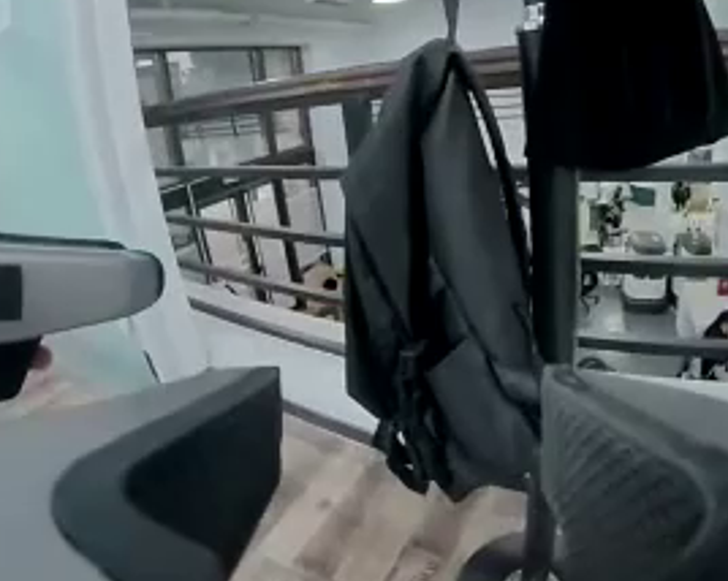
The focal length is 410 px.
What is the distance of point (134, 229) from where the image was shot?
1103 millimetres

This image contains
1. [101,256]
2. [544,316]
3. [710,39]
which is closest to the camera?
[101,256]

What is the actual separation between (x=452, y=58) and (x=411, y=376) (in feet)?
0.860

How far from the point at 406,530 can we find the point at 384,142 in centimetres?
92.3

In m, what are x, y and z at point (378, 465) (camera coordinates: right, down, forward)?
(0.034, 0.461, 1.093)

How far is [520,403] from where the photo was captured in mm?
342

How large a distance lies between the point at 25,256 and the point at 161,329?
126.5cm

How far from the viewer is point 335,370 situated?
125.8cm

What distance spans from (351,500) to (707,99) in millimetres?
1065

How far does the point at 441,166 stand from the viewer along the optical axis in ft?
1.000

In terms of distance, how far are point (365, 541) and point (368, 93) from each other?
38.78 inches

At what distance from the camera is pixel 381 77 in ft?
2.431

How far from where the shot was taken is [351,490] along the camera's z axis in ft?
3.424

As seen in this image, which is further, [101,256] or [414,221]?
[414,221]

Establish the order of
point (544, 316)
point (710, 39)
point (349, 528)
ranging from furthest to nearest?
point (349, 528), point (544, 316), point (710, 39)

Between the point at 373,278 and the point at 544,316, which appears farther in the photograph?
the point at 544,316

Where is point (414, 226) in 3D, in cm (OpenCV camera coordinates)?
(3.9, -4.9, 31.5)

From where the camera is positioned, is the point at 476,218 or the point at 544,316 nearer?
the point at 476,218

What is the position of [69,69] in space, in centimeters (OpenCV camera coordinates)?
(-83.0, -54.8, 89.1)

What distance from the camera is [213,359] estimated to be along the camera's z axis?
56.62 inches

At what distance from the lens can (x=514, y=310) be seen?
34.6 centimetres

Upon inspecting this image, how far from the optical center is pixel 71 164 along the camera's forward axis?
1.041m

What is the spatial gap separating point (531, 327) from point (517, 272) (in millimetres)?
49
